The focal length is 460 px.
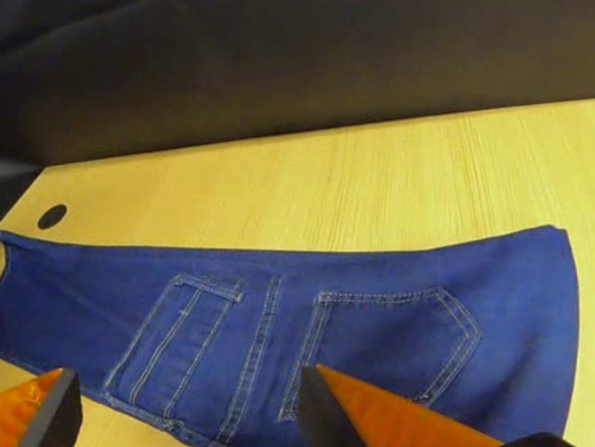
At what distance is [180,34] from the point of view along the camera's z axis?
0.377 meters

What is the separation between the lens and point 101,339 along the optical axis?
368 mm

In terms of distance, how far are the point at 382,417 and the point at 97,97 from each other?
0.483 meters

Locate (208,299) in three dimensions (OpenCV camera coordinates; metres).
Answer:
(-0.074, 0.075, 0.373)

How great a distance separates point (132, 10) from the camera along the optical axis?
350 mm

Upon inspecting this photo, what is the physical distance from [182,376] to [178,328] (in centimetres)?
5.2

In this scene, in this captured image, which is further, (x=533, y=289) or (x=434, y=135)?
(x=434, y=135)

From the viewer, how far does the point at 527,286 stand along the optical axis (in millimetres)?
300

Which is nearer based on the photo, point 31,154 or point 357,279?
point 357,279

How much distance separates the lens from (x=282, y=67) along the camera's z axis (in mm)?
412

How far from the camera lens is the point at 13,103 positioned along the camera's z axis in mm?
458

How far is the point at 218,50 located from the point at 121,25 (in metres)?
0.101

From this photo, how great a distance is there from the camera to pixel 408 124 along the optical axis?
0.482 metres

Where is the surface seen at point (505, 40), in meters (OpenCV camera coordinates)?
(0.211, -0.182, 0.358)

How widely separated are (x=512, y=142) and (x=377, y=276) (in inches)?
9.08

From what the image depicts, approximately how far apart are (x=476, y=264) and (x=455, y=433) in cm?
23.8

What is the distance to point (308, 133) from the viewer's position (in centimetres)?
51.6

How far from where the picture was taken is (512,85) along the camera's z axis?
1.345 ft

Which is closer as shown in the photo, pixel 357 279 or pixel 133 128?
pixel 357 279

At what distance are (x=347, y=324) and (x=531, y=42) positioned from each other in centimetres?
33.4

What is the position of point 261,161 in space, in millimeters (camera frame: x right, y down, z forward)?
(-41, -81, 512)
